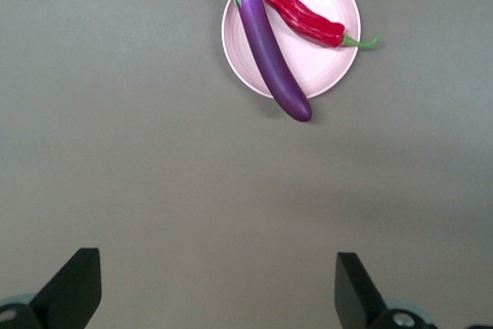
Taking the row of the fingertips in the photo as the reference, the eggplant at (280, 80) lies above it.
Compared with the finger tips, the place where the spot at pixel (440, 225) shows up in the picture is higher.
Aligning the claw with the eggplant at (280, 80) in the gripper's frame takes 59 mm right and 87 mm up.
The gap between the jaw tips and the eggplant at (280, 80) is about 403 mm.
